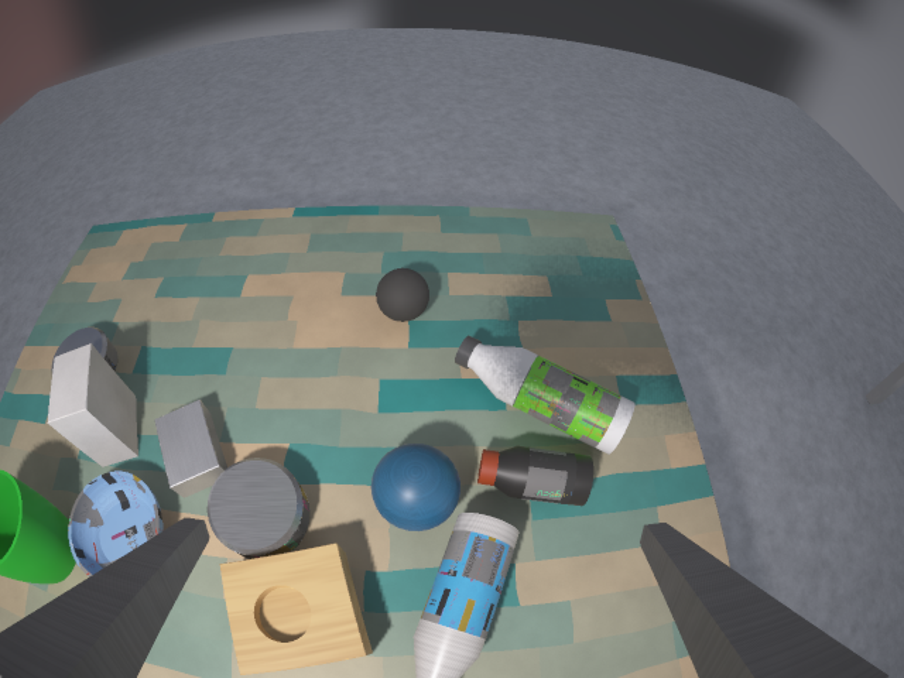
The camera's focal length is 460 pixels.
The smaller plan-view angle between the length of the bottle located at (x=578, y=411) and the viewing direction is 65 degrees.
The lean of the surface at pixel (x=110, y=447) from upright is 0 degrees.
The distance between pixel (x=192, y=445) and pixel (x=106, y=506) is 11.7 centimetres.
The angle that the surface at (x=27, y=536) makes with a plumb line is 0 degrees.
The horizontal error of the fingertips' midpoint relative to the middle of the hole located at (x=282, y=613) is 10.0 centimetres.
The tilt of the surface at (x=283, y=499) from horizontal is 0 degrees.
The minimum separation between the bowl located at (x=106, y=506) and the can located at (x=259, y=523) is 4.6 centimetres.
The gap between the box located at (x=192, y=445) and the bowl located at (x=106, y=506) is 1.7 centimetres.
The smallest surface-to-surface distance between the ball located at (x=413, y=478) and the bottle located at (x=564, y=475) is 1.8 centimetres.
